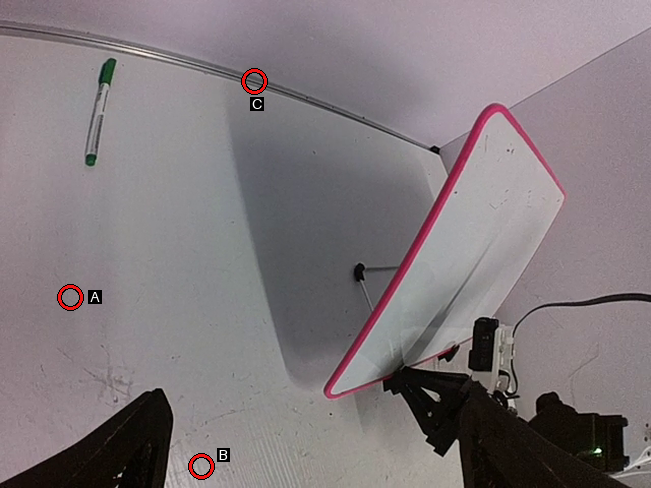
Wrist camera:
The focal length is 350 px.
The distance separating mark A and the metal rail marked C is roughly 39 centimetres.
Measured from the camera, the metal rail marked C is 48 centimetres away.
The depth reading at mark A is 22 centimetres.
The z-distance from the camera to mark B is 24 centimetres.
